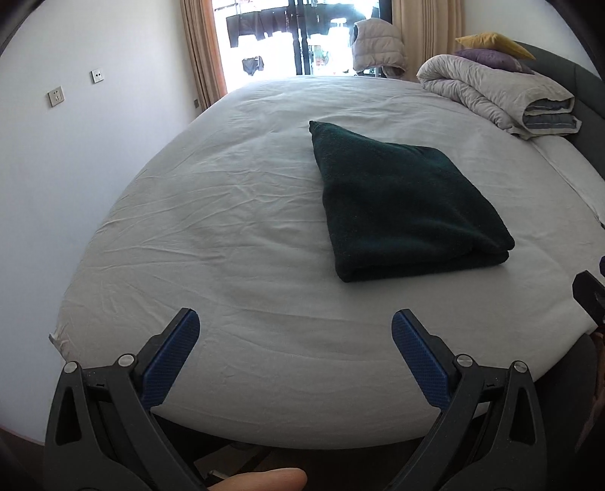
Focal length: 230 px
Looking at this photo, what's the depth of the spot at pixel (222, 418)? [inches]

Close to 5.3 inches.

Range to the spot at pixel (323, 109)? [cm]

Somewhere near 57.0 centimeters.

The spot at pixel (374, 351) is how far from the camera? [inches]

Estimated at 6.4 inches.

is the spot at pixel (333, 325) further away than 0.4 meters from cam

No.

